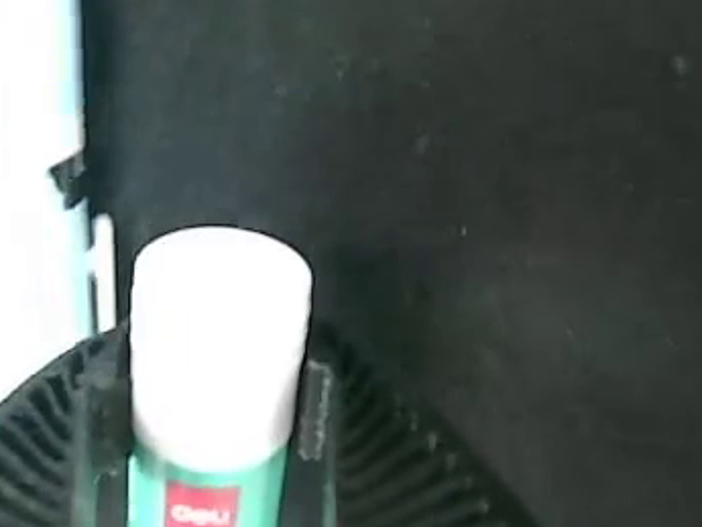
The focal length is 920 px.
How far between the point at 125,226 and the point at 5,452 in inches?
2.08

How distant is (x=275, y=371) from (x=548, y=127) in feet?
0.181

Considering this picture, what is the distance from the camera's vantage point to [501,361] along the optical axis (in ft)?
0.522

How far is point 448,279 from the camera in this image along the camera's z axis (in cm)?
15.1

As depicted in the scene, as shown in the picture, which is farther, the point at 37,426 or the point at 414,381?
the point at 414,381

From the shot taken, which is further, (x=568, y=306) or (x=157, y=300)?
(x=568, y=306)

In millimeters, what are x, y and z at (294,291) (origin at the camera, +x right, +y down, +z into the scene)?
(-7, 4, 118)

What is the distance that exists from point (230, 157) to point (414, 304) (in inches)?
1.54

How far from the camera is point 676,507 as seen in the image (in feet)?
0.573

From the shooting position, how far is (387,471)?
0.104 meters

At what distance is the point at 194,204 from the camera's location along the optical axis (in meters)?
0.144

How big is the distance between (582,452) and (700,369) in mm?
25

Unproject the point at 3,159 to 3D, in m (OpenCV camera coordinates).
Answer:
(-0.050, -0.015, 0.128)

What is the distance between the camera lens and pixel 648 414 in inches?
6.48

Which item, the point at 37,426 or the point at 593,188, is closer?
the point at 37,426

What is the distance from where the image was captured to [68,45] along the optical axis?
12.5 centimetres

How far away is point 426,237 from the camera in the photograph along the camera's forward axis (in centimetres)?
14.7

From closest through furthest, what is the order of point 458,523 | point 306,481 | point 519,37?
point 458,523 < point 519,37 < point 306,481

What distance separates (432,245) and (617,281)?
0.030 metres

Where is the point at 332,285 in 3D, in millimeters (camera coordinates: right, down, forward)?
(-3, 4, 151)

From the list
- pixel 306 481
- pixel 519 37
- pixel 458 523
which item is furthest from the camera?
pixel 306 481

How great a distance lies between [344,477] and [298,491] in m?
0.073

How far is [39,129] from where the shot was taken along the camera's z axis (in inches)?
5.02
